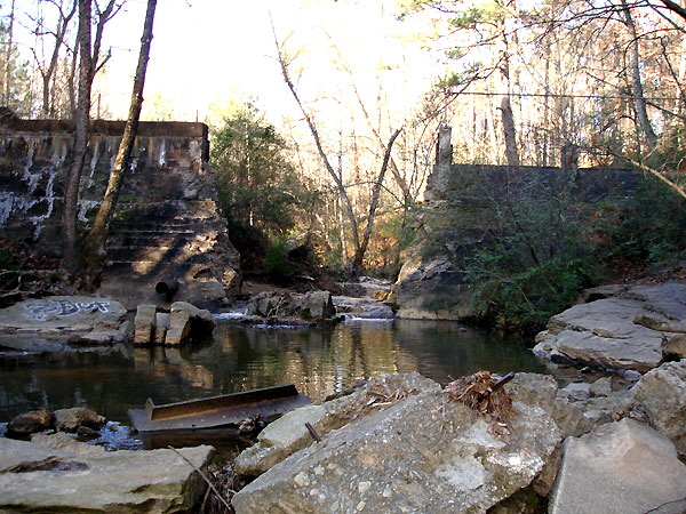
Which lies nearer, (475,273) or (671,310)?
(671,310)

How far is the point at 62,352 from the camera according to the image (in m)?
9.74

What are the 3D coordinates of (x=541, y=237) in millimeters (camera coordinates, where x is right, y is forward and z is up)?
(4127, 13984, 416)

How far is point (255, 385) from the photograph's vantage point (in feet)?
25.0

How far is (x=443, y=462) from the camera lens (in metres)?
3.01

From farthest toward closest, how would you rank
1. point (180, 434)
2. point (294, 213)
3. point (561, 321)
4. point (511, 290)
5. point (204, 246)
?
point (294, 213) → point (204, 246) → point (511, 290) → point (561, 321) → point (180, 434)

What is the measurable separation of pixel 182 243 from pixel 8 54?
21568mm

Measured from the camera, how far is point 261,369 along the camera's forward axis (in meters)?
8.75

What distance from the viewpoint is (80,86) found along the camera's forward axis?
1436cm

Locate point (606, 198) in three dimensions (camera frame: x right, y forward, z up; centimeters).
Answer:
(624, 1592, 139)

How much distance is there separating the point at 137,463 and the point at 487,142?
928 inches

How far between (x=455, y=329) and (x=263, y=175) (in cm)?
1247

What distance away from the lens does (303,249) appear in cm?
2233

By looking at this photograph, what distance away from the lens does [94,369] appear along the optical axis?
834 cm

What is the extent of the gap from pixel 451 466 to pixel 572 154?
12448mm

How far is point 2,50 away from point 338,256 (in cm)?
2204

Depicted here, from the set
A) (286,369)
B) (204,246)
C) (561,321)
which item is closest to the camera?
(286,369)

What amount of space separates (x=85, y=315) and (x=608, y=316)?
27.6ft

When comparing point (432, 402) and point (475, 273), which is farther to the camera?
point (475, 273)

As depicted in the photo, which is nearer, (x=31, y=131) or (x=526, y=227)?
(x=526, y=227)

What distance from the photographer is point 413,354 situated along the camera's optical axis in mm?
10102

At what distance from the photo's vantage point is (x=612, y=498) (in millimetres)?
2902

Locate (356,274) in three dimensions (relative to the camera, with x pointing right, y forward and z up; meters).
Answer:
(0.49, 25.27, -0.67)
